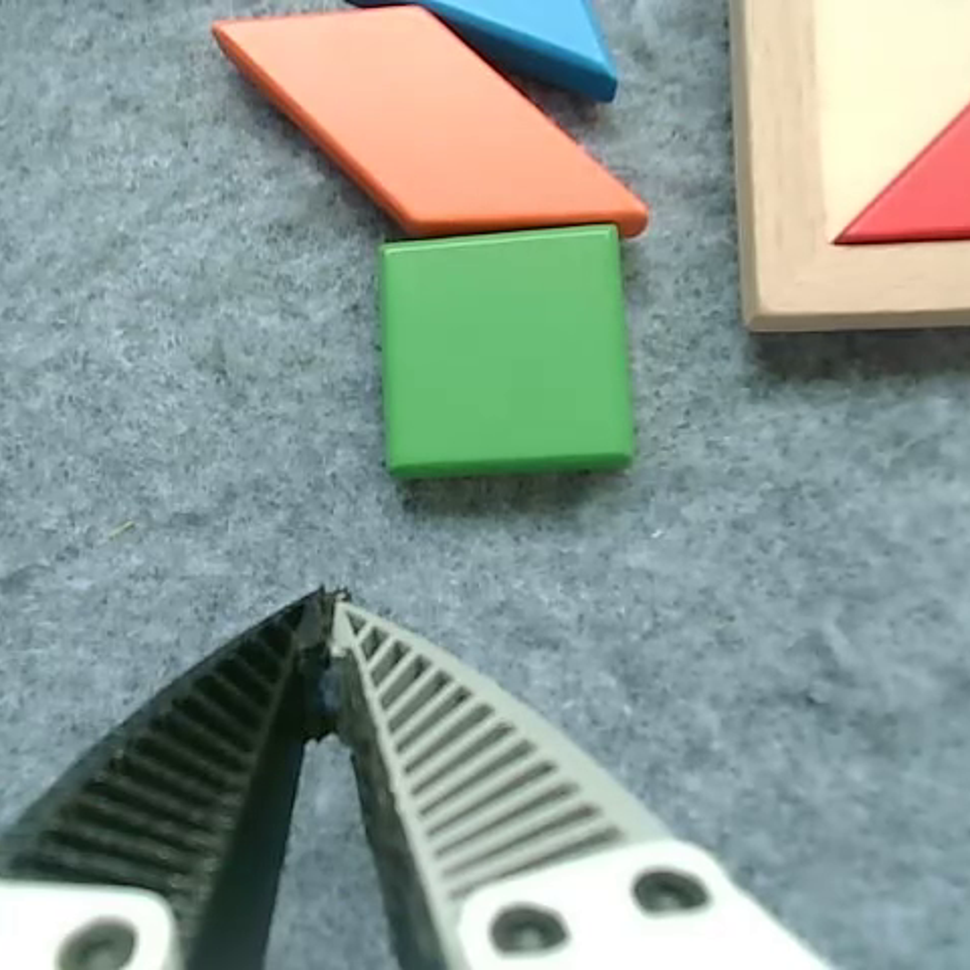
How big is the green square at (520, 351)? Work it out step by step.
Physical span ≈ 3.4 cm
Endpoints: (384, 358), (624, 346)
Apparent span = √((624 - 384)² + (358 - 346)²) = 240 px
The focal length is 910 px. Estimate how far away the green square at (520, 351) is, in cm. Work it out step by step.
Distance from the camera = focal length · physical span / apparent span = 910 · 3.4 / 240 = 12.9 cm
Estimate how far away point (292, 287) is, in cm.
14.7
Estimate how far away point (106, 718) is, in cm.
14.3
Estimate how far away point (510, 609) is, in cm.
13.5
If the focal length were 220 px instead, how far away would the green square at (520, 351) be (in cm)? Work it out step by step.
Distance from the camera = focal length · physical span / apparent span = 220 · 3.4 / 240 = 3.1 cm
